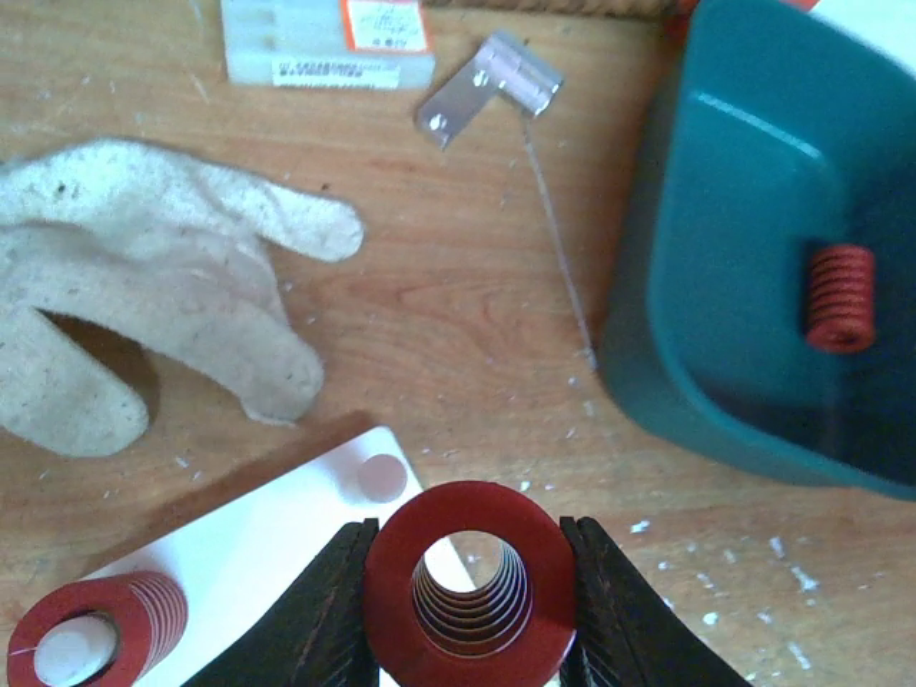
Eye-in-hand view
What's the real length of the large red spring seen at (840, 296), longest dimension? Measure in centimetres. 5.8 cm
